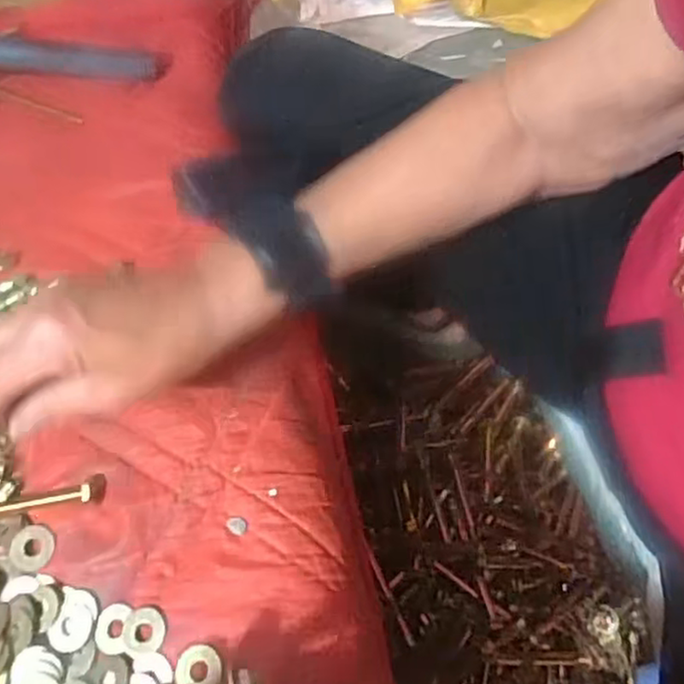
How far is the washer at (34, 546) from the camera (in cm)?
34.8
